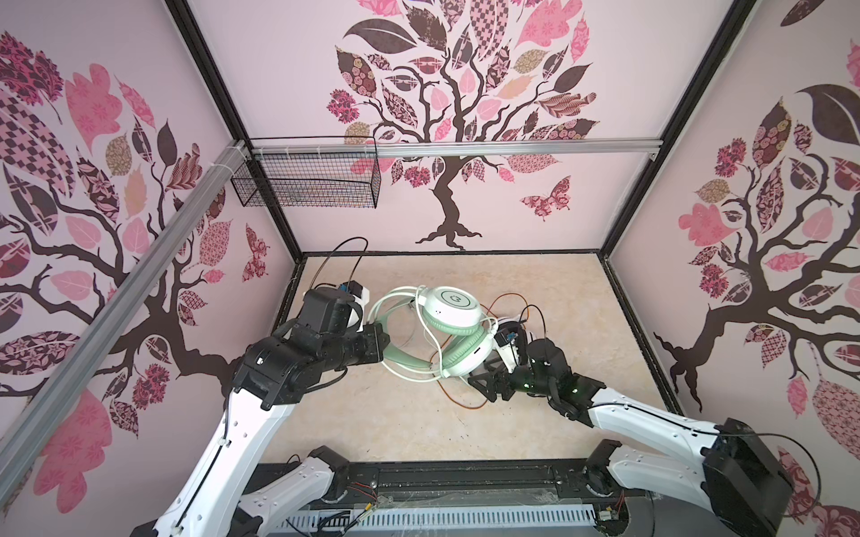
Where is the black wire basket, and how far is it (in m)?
(342, 181), 0.807 m
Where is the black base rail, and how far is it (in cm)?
(488, 484), 76.8 cm
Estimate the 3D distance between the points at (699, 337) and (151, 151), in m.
1.32
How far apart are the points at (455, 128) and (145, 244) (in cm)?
76.8
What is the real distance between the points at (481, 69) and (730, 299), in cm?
80.6
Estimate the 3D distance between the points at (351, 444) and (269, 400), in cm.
51.3
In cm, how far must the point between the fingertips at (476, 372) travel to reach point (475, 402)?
12.9
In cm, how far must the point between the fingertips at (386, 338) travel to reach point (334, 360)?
17.8
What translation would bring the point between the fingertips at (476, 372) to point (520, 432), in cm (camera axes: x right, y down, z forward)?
11.6, 16.1, 3.2
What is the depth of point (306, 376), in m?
0.41
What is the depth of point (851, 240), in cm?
53.3
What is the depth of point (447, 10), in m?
0.71
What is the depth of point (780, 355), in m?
0.65
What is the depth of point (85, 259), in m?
0.52
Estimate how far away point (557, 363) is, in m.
0.62
